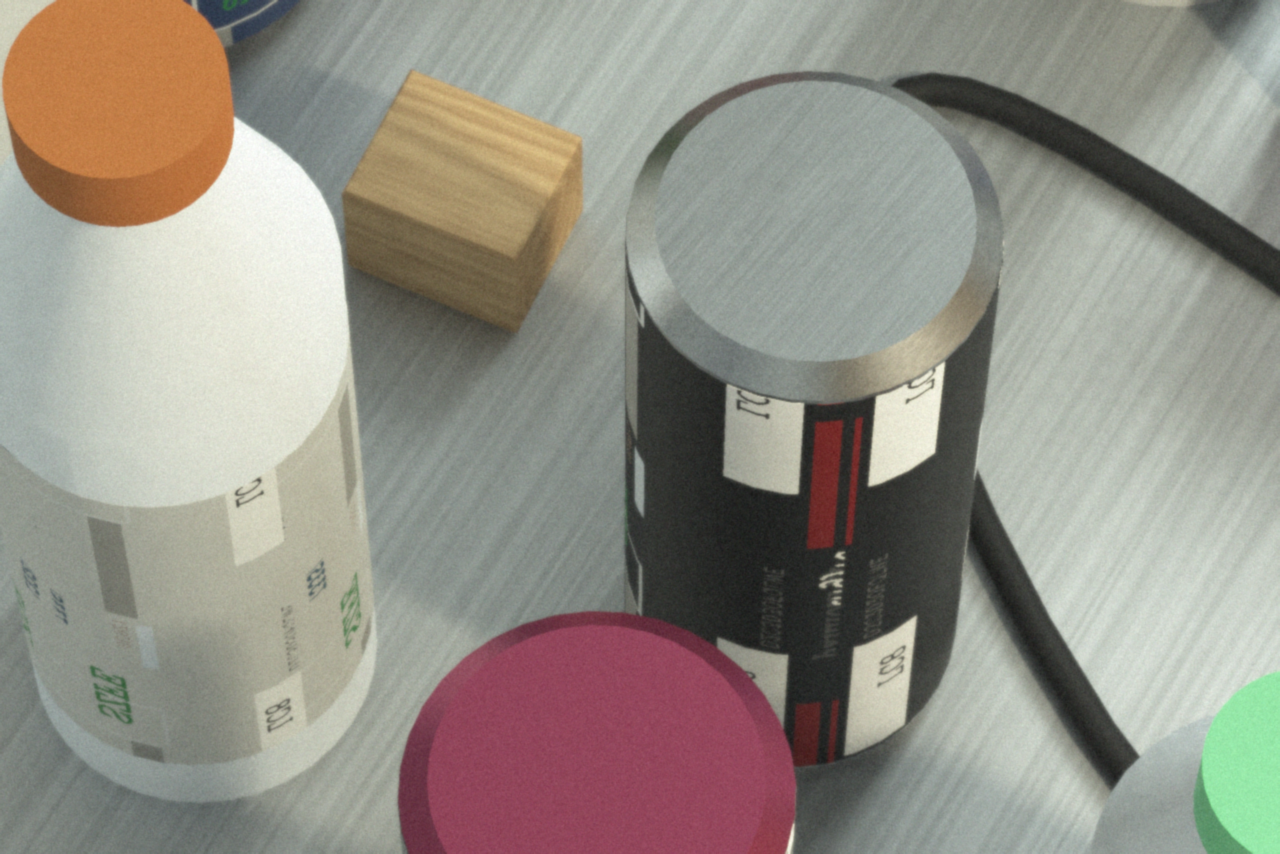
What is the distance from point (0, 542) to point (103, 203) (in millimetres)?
176

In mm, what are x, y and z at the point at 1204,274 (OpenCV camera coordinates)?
(94, -25, 917)

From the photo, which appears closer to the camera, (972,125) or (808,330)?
(808,330)

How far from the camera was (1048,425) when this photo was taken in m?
0.904

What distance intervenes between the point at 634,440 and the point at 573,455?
9.2cm

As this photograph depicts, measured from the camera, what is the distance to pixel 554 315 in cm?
91.3

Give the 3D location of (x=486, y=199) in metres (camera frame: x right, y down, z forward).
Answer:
(-0.025, -0.037, 0.894)

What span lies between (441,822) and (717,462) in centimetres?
8.3

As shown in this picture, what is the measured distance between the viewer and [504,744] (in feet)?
2.398

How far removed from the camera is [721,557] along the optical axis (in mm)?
810

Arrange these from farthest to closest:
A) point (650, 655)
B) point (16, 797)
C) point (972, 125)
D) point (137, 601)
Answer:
point (972, 125)
point (16, 797)
point (137, 601)
point (650, 655)

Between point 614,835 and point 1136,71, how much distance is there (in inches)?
10.02

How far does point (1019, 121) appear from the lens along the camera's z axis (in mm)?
925

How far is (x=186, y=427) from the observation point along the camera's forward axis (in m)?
0.762

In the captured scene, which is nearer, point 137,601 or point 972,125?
point 137,601

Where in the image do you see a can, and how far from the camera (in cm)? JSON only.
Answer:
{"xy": [809, 393], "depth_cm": 75.9}

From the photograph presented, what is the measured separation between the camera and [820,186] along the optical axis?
0.770 metres

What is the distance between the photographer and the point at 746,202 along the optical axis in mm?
769
